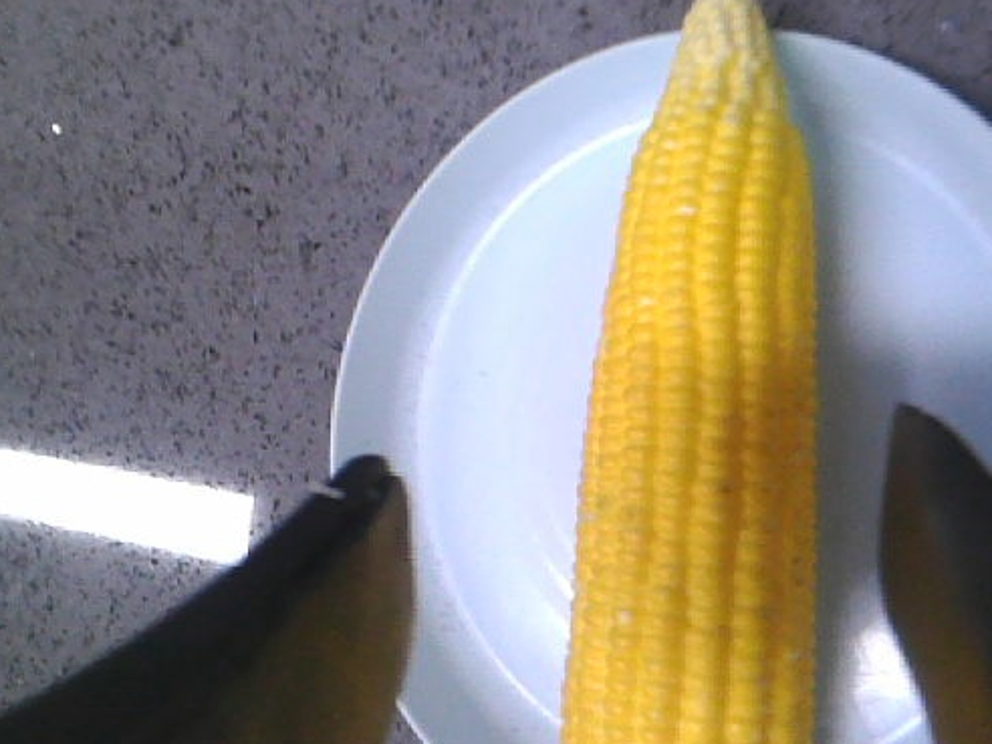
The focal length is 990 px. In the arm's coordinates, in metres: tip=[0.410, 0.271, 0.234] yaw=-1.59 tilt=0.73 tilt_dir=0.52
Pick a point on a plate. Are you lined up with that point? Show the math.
Plate: pixel (966, 307)
Spot straight below the gripper: (875, 509)
Gap right in the picture ≈ 0.024 m
Gap up in the picture ≈ 0.041 m
Picture right, in the arm's axes = (cos(yaw), sin(yaw)) = (cos(-1.59), sin(-1.59)) = (-0.019, -1.000)
Picture up, in the arm's axes = (-sin(yaw), cos(yaw)) = (1.000, -0.019)
Move = gap right * picture right + gap up * picture up = 0.024 * (-0.019, -1.000) + 0.041 * (1.000, -0.019) = (0.041, -0.025) m
Goal = tip + move = (0.410, 0.271) + (0.041, -0.025) = (0.451, 0.246) m
Length of the move = sqrt(0.041^2 + (-0.025)^2) = 0.048 m
Lined up (within 0.02 m)? 0.048 >= 0.02, so no
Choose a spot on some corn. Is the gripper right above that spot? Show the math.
Corn: pixel (692, 613)
Spot straight below the gripper: (875, 509)
Gap right in the picture ≈ -0.024 m
Gap up in the picture ≈ -0.016 m
Picture right, in the arm's axes = (cos(yaw), sin(yaw)) = (cos(-1.59), sin(-1.59)) = (-0.019, -1.000)
Picture up, in the arm's axes = (-sin(yaw), cos(yaw)) = (1.000, -0.019)
Move = gap right * picture right + gap up * picture up = -0.024 * (-0.019, -1.000) + (-0.016) * (1.000, -0.019) = (-0.016, 0.024) m
Goal = tip + move = (0.410, 0.271) + (-0.016, 0.024) = (0.394, 0.295) m
Length of the move = sqrt((-0.016)^2 + 0.024^2) = 0.029 m
Lined up (within 0.02 m)? 0.029 >= 0.02, so no
